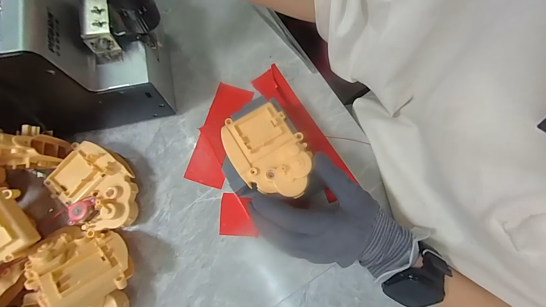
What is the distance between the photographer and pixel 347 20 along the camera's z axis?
0.915 feet

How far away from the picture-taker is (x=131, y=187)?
28.6 cm

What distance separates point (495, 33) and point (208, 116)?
10.96 inches

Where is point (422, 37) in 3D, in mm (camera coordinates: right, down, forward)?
(125, -96, 221)

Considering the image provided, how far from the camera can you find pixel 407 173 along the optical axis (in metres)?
0.30

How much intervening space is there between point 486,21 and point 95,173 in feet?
1.20

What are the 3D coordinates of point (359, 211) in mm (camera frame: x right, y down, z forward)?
(80, 54, 247)

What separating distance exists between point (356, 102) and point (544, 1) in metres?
0.22

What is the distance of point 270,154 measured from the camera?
10.50 inches

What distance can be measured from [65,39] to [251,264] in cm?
28.6

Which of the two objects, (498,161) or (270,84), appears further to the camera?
(270,84)

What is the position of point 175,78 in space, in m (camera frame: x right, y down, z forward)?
(-0.129, -0.099, 0.350)

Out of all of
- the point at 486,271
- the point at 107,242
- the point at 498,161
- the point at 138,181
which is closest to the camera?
the point at 498,161

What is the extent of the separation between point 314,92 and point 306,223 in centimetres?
18.0

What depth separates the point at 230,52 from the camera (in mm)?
362

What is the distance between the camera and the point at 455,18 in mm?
195

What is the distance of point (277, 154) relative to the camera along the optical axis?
0.874ft

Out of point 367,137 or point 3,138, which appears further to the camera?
point 367,137

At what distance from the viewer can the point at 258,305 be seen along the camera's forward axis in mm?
282

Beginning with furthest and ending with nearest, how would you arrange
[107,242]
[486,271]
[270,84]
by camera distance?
1. [270,84]
2. [107,242]
3. [486,271]

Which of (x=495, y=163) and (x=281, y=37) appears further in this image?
(x=281, y=37)

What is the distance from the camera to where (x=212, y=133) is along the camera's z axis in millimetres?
322

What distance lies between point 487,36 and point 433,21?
44mm
